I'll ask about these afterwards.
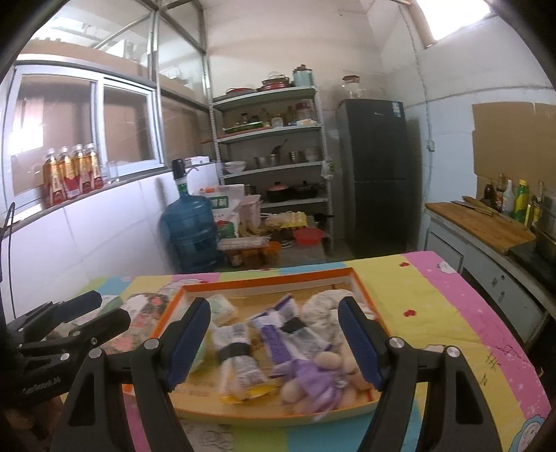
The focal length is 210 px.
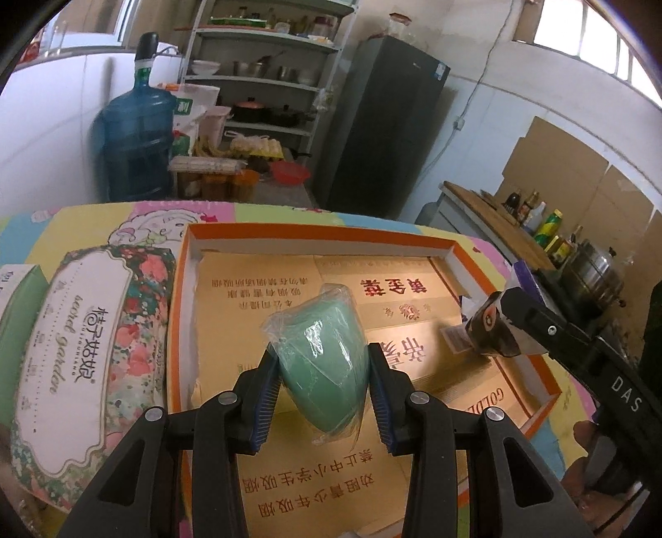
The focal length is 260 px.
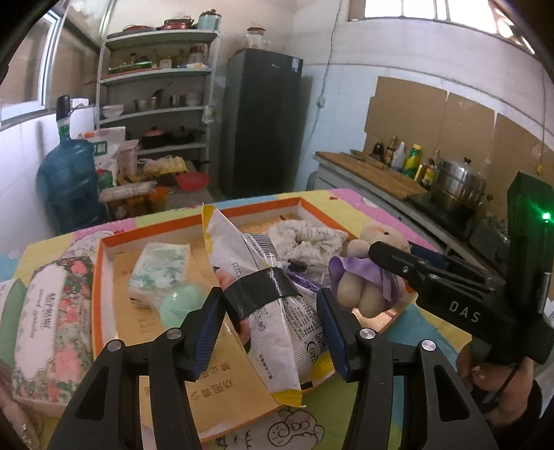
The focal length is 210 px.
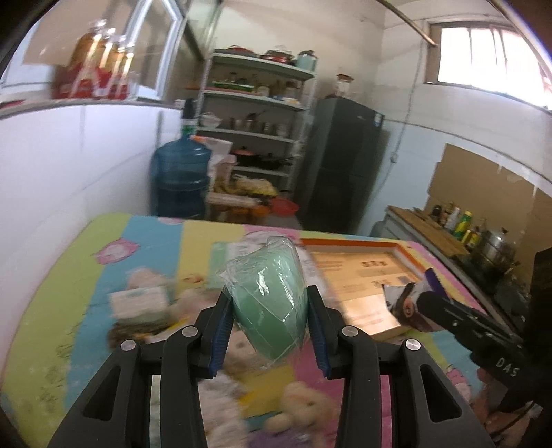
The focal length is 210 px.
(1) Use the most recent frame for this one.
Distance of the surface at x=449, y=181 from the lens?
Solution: 119.1 cm, roughly.
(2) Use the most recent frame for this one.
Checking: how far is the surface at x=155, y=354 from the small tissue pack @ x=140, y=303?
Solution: Around 11.7 cm.
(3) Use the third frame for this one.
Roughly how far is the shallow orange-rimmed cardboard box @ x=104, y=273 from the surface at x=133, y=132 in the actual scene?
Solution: It comes to 199.5 cm.
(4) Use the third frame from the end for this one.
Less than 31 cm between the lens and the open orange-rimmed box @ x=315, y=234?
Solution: Yes.
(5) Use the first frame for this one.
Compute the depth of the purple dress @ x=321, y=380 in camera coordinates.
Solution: Depth: 15.8 cm.
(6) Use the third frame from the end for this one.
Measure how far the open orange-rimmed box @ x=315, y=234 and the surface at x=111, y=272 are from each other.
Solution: About 16.5 cm.
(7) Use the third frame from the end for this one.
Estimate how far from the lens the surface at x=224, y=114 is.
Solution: Close to 97.5 cm.
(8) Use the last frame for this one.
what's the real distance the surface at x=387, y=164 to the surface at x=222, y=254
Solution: Straight line: 222.8 cm.
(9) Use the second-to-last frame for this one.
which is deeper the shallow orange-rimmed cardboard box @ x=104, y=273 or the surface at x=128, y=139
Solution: The surface at x=128, y=139 is farther.
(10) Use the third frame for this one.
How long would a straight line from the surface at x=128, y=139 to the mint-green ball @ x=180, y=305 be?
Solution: It comes to 200.7 cm.
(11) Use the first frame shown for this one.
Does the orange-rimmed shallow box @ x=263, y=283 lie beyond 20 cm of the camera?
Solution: Yes.
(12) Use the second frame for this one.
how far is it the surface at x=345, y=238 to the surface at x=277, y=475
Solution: Estimated: 19.9 cm.
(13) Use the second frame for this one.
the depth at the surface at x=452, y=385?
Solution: That's 16.8 cm.
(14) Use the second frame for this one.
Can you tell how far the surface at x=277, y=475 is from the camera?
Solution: The depth is 10.2 cm.
